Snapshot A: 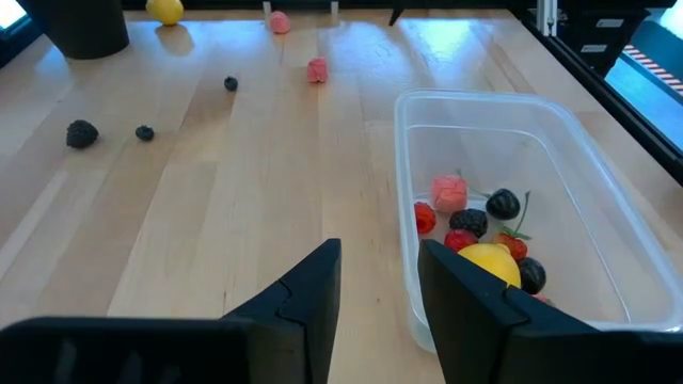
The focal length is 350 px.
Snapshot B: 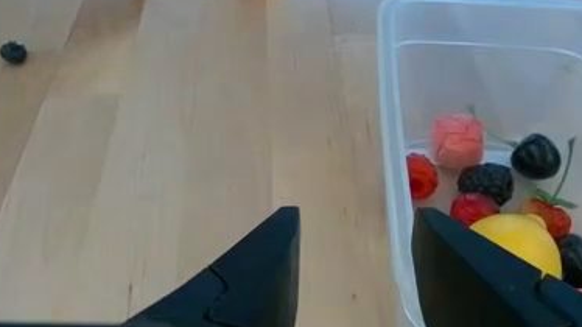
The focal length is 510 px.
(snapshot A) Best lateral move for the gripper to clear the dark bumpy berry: left.
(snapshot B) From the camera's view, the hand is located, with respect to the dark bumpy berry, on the left.
